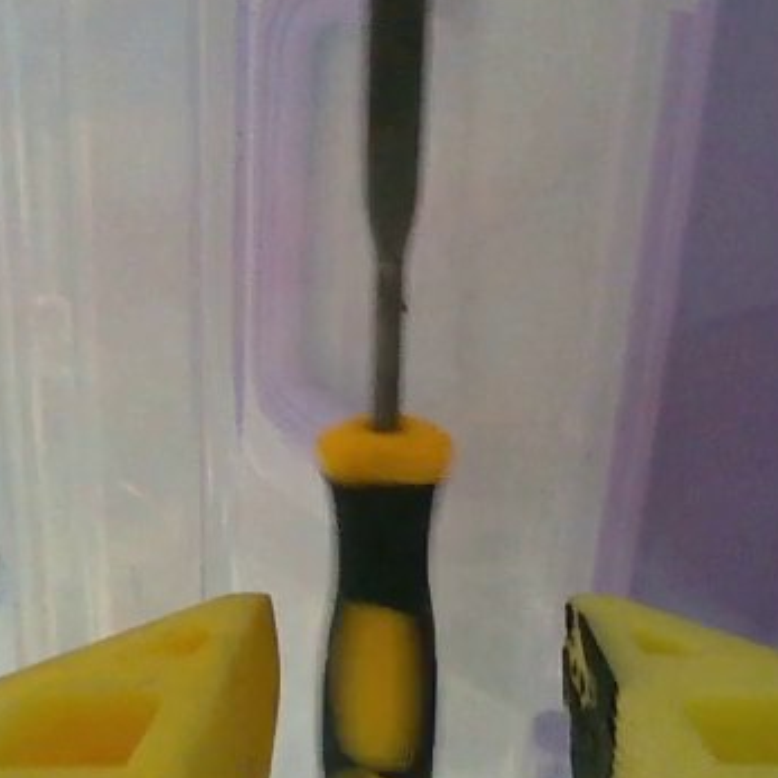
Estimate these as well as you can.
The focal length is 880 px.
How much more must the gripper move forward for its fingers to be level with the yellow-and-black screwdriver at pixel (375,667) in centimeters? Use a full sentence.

The yellow-and-black screwdriver at pixel (375,667) lies ahead of the gripper tips, along the gripper axis, by 1.7 centimetres.

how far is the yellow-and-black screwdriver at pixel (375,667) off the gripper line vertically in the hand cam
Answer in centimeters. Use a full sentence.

The gripper's vertical error to the yellow-and-black screwdriver at pixel (375,667), expressed in its own frame, is 2.3 centimetres down.

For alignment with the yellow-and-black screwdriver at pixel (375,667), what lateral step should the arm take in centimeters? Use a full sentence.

Centering the tool tip on the yellow-and-black screwdriver at pixel (375,667) calls for a sideways translation of 0.5 centimetres left.

